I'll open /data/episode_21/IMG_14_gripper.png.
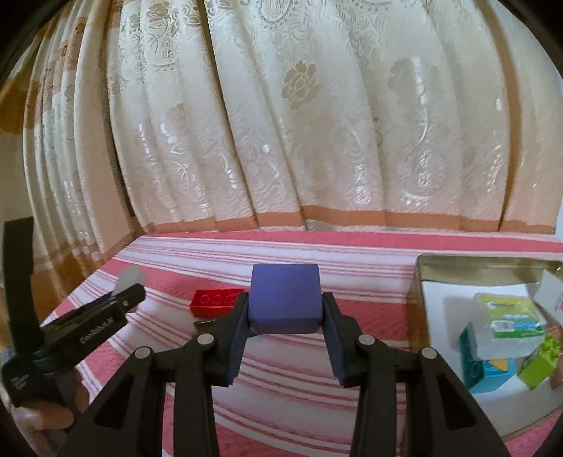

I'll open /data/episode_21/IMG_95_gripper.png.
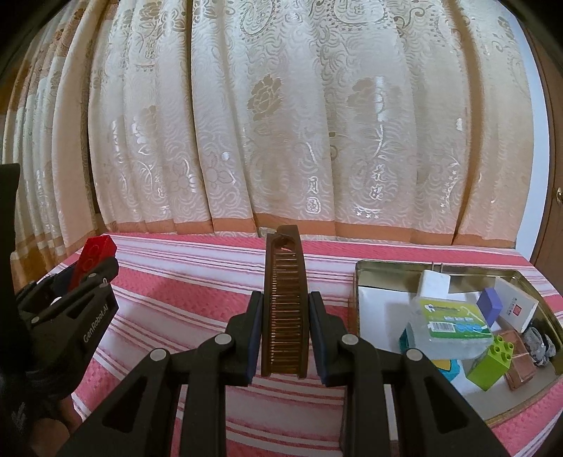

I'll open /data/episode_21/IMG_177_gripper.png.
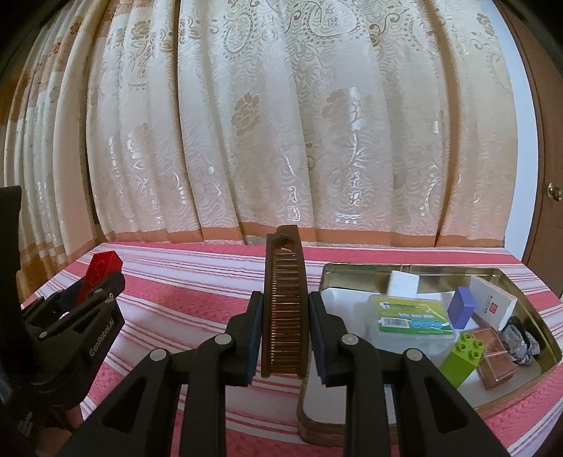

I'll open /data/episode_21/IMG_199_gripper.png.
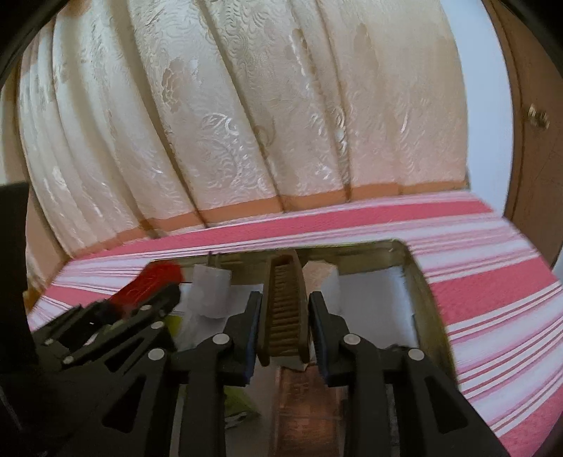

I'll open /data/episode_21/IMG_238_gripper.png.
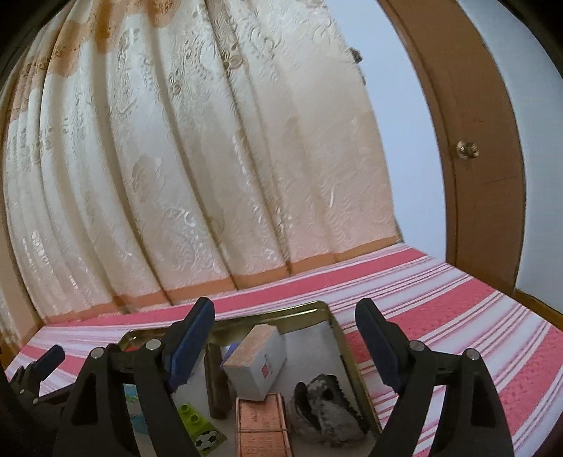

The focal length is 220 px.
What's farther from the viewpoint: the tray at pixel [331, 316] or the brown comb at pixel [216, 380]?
the tray
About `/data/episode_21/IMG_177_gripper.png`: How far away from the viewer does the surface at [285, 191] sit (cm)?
roughly 39.0 cm
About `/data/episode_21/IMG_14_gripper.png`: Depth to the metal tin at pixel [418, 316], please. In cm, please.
roughly 14.6 cm
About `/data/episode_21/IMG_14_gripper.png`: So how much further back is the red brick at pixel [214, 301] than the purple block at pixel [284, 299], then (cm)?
roughly 12.3 cm
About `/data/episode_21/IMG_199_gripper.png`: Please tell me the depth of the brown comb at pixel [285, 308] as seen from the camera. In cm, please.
roughly 11.2 cm
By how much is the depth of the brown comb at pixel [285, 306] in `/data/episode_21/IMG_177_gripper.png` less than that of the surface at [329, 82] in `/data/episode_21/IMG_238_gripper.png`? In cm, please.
19.6 cm
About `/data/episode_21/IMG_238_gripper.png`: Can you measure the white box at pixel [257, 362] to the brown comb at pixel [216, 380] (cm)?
roughly 5.5 cm
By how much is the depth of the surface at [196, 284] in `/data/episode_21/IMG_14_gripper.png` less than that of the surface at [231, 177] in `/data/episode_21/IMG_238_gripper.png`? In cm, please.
5.3 cm
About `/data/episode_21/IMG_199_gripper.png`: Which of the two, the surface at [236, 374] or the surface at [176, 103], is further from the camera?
the surface at [176, 103]
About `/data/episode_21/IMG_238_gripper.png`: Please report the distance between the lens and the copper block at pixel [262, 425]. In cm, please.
roughly 12.6 cm
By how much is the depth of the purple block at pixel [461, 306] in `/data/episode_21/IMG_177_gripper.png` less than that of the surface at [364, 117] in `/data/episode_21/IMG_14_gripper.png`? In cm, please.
9.1 cm
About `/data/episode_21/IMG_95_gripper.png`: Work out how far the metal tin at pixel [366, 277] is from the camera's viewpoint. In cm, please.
roughly 24.3 cm
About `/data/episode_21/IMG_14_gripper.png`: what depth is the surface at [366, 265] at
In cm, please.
roughly 28.7 cm
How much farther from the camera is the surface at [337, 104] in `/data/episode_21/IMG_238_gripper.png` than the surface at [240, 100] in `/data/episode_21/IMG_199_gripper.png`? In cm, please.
6.2 cm
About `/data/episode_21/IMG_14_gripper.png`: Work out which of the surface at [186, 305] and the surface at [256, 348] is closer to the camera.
the surface at [256, 348]
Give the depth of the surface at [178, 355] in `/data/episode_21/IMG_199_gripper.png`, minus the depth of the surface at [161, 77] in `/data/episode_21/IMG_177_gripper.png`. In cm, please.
-21.7 cm
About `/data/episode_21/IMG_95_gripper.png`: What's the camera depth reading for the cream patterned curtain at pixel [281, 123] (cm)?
roughly 32.2 cm
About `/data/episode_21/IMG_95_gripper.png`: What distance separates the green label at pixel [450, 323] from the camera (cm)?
roughly 12.0 cm
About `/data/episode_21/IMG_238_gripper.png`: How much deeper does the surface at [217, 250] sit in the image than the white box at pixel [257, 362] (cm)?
roughly 23.3 cm
